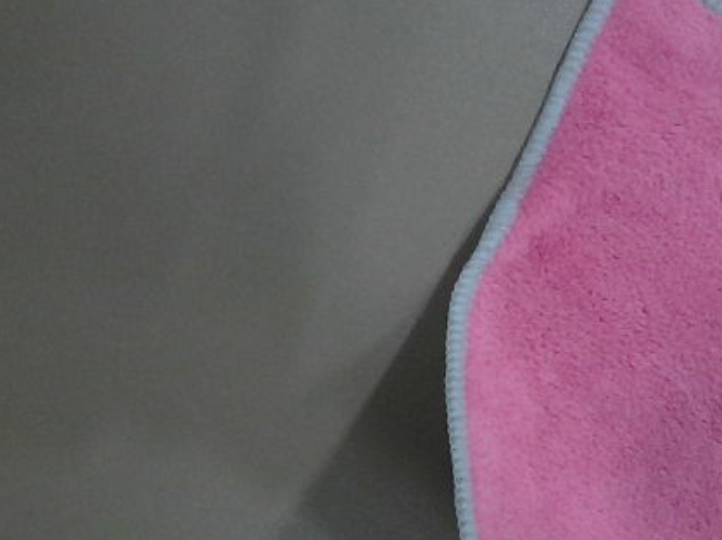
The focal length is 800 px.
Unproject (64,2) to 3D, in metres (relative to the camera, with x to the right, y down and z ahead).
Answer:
(-0.070, -0.063, 0.195)

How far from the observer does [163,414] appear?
204mm

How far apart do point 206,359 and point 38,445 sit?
43 millimetres

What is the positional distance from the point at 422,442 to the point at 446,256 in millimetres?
53

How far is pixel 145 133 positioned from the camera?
0.201 meters

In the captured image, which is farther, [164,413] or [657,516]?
[657,516]

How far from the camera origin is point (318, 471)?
0.216 m

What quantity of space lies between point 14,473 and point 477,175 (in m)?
0.141

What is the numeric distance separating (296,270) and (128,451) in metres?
0.061

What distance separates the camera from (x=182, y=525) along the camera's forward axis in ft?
0.675

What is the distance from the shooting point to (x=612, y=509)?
0.774 ft

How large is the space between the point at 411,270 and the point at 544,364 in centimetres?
4.9

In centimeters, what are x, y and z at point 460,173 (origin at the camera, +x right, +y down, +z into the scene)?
(2.8, -2.7, 22.5)

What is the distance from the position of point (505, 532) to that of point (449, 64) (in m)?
0.132

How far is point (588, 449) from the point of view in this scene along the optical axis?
0.234 meters

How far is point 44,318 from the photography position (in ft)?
0.641

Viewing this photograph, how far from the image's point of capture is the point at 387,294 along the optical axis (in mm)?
220

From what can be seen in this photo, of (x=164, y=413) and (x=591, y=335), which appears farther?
(x=591, y=335)

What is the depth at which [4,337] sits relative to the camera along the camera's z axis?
193 mm

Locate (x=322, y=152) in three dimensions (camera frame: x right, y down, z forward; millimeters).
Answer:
(-10, -31, 214)

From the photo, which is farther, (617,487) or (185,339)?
(617,487)
